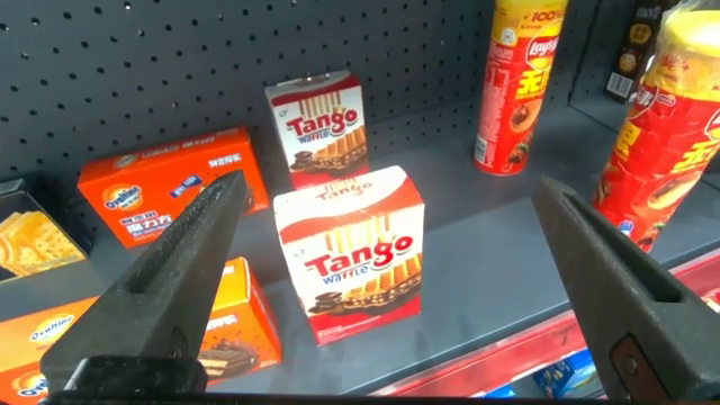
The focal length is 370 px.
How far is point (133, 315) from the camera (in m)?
0.071
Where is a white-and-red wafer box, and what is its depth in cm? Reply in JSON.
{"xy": [349, 221], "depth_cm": 24.0}
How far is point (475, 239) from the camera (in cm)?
40.4
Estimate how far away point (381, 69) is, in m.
0.457
